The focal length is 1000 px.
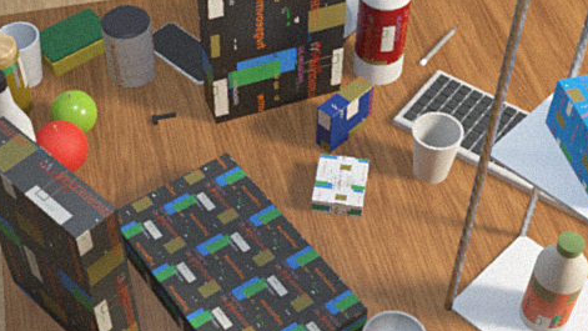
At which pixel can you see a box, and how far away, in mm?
[272,20], 1392 mm

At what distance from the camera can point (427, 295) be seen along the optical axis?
131.0 cm

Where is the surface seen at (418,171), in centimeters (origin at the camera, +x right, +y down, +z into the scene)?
(17.6, 0.9, 142.5)

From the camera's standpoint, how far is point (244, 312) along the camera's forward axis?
1221 millimetres

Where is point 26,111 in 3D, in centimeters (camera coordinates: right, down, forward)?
(-40.2, -8.1, 149.8)

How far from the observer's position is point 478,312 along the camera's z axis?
1288mm

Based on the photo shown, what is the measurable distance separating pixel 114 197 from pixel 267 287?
295mm

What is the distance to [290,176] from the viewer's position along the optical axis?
143.9 cm

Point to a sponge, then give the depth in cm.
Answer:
[71,41], 156.7 cm

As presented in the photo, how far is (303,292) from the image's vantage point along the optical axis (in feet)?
4.07

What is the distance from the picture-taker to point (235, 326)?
3.963 feet

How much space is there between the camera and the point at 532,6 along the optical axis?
5.531 ft

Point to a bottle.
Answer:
(554, 285)

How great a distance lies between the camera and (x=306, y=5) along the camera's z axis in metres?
1.40
